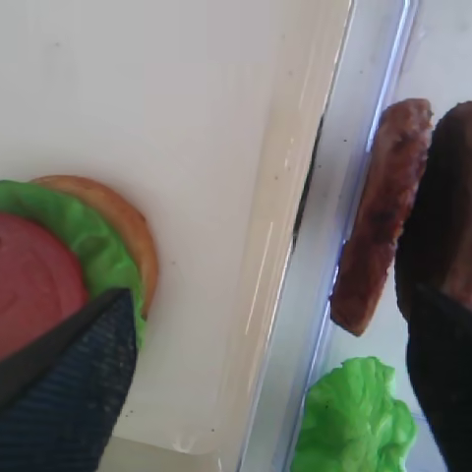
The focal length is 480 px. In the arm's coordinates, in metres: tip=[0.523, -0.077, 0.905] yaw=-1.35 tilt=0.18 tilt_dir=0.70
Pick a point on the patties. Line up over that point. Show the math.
Patties: at (378, 212)
Going straight down, the gripper lands at: (289, 221)
Offset right in the picture ≈ 0.029 m
Offset up in the picture ≈ 0.023 m
Picture right, in the arm's axes = (cos(yaw), sin(yaw)) = (cos(-1.35), sin(-1.35)) = (0.219, -0.976)
Picture up, in the arm's axes = (-sin(yaw), cos(yaw)) = (0.976, 0.219)
Move = offset right · picture right + offset up · picture up = 0.029 · (0.219, -0.976) + 0.023 · (0.976, 0.219) = (0.029, -0.023) m
New position = tip + move = (0.523, -0.077) + (0.029, -0.023) = (0.552, -0.100) m
Distance to move = √(0.029² + (-0.023)²) = 0.037 m
Lined up already (within 0.02 m)? 0.037 ≥ 0.02, so no
